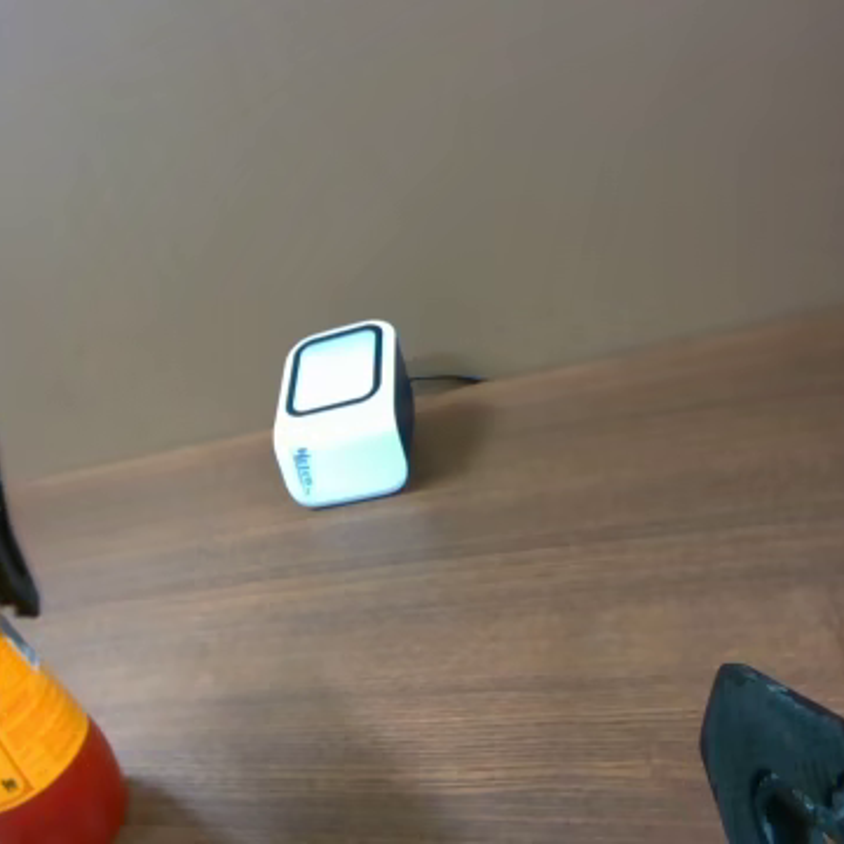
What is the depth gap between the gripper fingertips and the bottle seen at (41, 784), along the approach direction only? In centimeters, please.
14.6 cm.
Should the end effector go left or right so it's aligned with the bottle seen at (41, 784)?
Left.
